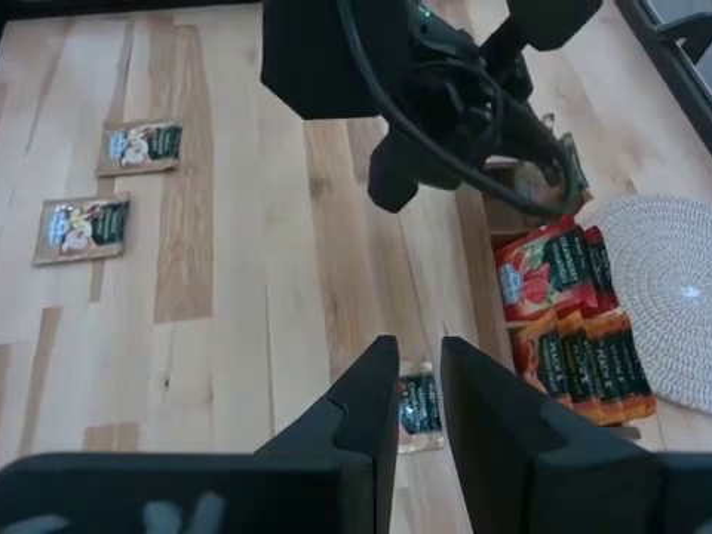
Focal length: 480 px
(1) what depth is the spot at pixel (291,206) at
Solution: 0.436 meters.
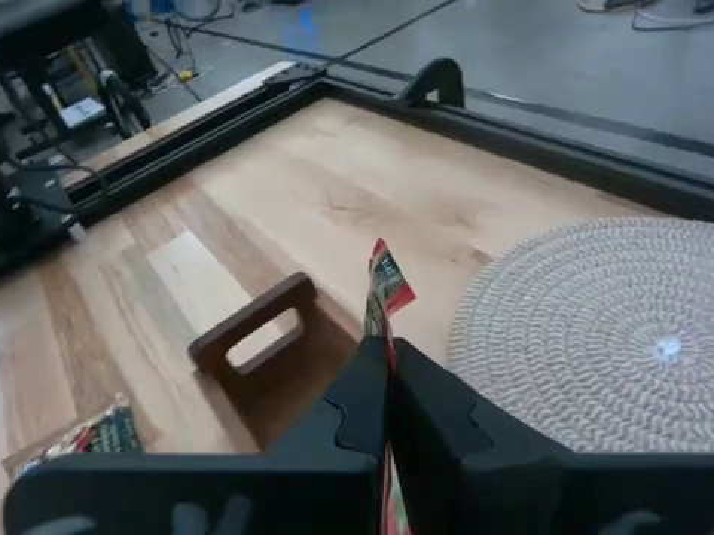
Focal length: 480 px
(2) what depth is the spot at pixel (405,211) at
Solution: 0.369 meters.
